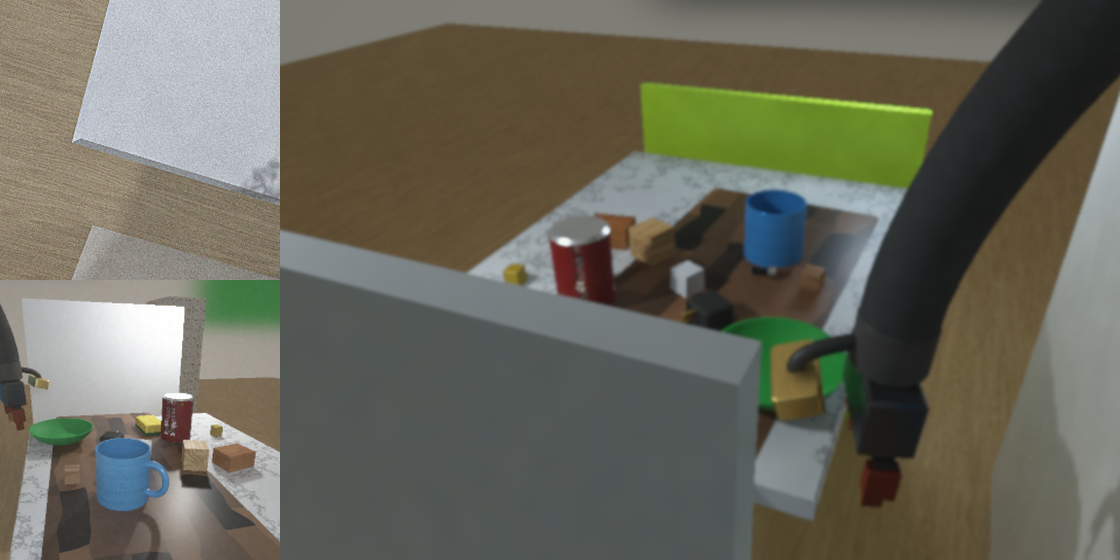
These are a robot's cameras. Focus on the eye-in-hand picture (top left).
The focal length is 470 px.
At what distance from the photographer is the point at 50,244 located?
79.0cm

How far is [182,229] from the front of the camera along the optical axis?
77.7cm

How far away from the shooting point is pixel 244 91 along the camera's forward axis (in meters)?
0.106

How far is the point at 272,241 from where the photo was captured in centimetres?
77.4

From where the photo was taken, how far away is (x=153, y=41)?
0.105 metres

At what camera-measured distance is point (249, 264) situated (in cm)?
78.3

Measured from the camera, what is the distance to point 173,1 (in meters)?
0.103

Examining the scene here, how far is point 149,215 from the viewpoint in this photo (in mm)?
774

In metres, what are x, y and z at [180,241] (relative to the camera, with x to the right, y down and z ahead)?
(0.069, 0.171, 0.780)

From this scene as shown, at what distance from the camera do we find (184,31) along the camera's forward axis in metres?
0.104

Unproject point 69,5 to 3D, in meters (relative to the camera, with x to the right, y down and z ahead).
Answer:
(-0.104, -0.197, 0.722)
